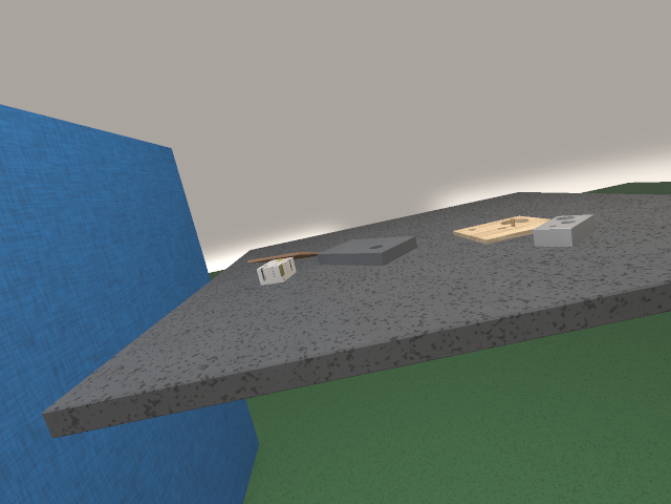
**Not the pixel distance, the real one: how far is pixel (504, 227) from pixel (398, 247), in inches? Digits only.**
7.9

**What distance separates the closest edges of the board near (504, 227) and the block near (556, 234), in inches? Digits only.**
1.0

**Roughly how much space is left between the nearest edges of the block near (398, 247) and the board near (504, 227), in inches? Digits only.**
3.5

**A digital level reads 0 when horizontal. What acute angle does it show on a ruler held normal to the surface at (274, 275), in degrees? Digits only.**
0

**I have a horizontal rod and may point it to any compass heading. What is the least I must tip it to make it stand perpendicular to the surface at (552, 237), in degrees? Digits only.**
0

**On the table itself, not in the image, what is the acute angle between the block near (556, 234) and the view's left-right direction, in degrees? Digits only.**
37

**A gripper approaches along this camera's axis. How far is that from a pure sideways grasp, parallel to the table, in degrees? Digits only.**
11

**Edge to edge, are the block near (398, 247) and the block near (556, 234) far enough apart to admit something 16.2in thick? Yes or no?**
no

